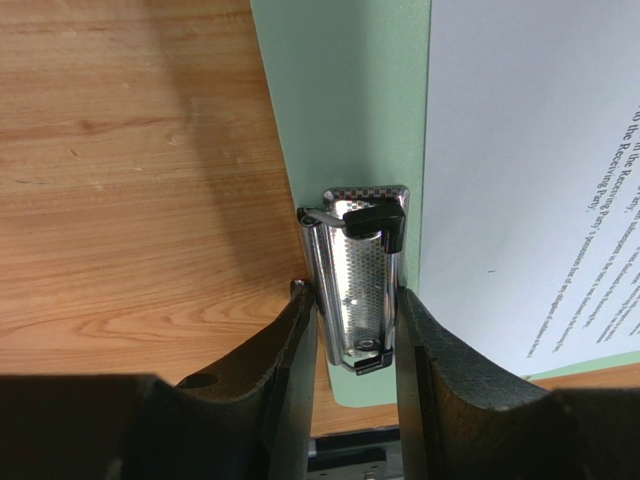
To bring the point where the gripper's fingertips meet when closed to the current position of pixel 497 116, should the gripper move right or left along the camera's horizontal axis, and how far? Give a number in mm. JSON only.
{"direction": "right", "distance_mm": 30}

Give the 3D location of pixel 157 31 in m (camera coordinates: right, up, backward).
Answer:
(-0.030, 0.038, -0.082)

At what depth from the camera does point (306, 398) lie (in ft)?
0.324

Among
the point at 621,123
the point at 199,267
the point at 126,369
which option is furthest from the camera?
the point at 126,369

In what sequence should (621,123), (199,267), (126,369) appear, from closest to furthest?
1. (621,123)
2. (199,267)
3. (126,369)

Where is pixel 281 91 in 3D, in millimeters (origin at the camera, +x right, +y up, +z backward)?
(-8, 31, -93)

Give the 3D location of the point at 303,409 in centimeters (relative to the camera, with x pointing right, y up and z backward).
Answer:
(-0.3, -3.6, -9.3)

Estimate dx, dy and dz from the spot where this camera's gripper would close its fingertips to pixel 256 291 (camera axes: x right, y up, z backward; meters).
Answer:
(-0.035, 0.003, -0.002)

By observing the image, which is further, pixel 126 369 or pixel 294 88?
pixel 126 369

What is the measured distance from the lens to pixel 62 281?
0.137 metres

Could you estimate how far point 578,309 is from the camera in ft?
0.602

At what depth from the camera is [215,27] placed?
82mm

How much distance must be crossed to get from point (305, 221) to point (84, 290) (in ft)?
0.248

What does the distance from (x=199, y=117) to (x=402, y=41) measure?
46 millimetres

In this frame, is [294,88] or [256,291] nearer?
[294,88]

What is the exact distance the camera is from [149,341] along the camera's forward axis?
17.1 centimetres

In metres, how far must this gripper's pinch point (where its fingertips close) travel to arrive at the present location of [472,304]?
0.054

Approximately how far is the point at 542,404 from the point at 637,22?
0.304 ft

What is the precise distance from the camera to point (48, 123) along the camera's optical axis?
0.096m

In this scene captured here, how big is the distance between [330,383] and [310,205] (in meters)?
0.131

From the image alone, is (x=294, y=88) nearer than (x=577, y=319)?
Yes

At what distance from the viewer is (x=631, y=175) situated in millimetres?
122

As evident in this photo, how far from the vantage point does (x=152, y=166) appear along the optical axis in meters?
0.106

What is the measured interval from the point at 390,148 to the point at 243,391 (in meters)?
0.068

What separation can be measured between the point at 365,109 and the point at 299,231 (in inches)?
1.72

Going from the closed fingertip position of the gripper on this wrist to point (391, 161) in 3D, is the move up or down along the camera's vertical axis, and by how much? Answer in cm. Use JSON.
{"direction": "up", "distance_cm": 4.1}

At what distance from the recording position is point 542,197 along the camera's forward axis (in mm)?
126
